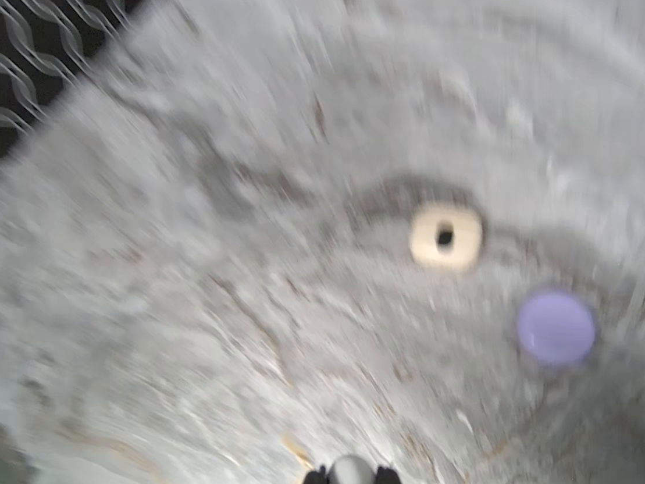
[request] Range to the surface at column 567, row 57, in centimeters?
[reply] 36.2 centimeters.
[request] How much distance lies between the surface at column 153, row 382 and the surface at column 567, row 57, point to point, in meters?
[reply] 0.453 meters.
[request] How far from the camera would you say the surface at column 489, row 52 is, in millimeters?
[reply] 383 millimeters.
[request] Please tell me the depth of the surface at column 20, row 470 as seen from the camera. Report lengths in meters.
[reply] 0.306 meters.
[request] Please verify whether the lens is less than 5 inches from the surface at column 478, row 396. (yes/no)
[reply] No.
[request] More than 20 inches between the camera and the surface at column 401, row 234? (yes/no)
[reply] No.
